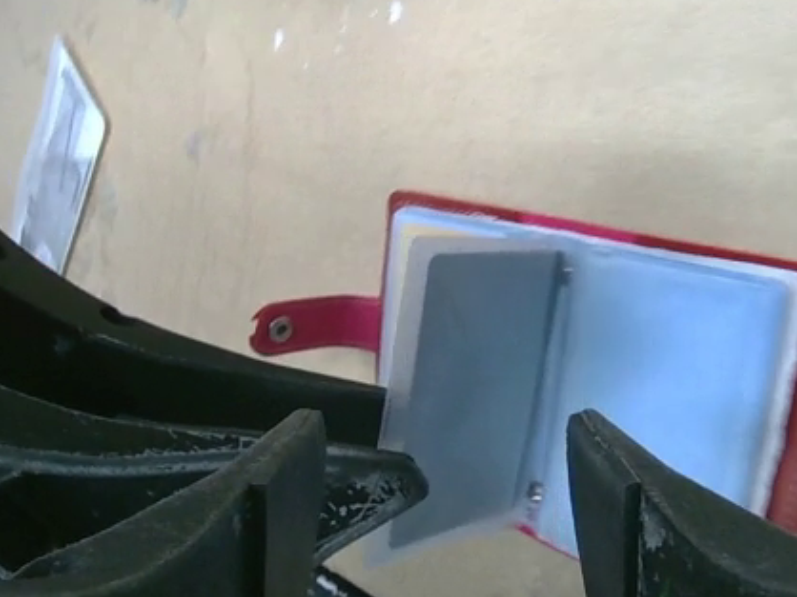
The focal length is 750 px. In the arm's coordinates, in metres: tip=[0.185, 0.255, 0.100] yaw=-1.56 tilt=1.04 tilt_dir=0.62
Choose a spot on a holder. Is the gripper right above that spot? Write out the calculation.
Holder: pixel (687, 357)
Spot straight below the gripper: (647, 381)
Offset right in the image ≈ 0.011 m
Offset up in the image ≈ 0.008 m
Image right, in the arm's axes = (cos(yaw), sin(yaw)) = (cos(-1.56), sin(-1.56)) = (0.011, -1.000)
Image up, in the arm's axes = (-sin(yaw), cos(yaw)) = (1.000, 0.011)
Move = offset right × image right + offset up × image up = 0.011 × (0.011, -1.000) + 0.008 × (1.000, 0.011) = (0.008, -0.011) m
Goal = tip + move = (0.185, 0.255) + (0.008, -0.011) = (0.193, 0.244) m
Length of the move = √(0.008² + (-0.011)²) = 0.014 m
Lined up (within 0.02 m)? 0.014 < 0.02, so yes
